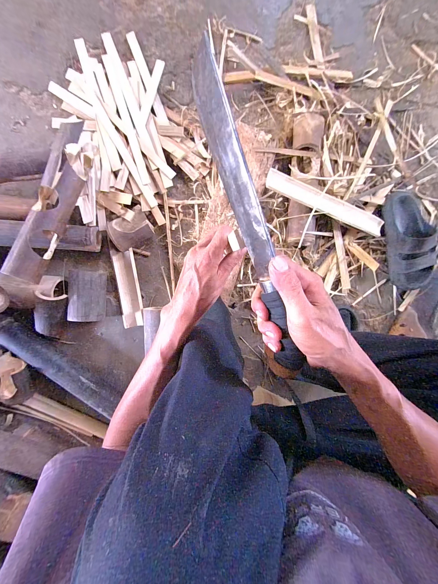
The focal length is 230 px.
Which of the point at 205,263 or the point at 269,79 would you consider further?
the point at 269,79

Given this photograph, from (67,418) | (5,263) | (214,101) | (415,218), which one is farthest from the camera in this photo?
(67,418)

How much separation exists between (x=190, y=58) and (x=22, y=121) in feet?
1.53

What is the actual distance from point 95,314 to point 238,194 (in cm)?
51.2

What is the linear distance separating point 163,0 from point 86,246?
65.1 centimetres

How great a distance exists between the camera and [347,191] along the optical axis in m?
0.57

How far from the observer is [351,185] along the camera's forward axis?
57.2cm

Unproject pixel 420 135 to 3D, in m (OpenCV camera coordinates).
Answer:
(0.522, -0.404, 0.589)

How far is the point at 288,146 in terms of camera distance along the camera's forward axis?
23.17 inches

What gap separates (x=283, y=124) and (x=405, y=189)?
1.199 feet

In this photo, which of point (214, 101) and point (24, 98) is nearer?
point (214, 101)

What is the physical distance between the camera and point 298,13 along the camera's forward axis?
57.4cm

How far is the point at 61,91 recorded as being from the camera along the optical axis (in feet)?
1.92

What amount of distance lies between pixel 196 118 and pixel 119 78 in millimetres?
209

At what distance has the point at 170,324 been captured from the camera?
307mm

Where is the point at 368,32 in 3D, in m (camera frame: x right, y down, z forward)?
(0.380, -0.661, 0.580)

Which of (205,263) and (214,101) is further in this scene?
(205,263)

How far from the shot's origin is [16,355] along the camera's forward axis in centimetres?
59.4

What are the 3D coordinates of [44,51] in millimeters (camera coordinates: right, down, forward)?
(-434, -599, 568)

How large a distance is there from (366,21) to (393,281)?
0.66 metres

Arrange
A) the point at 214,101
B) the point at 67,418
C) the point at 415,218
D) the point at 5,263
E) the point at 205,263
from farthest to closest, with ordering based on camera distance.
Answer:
1. the point at 67,418
2. the point at 415,218
3. the point at 5,263
4. the point at 205,263
5. the point at 214,101

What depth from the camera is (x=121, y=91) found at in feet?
1.86

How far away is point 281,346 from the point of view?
239 mm
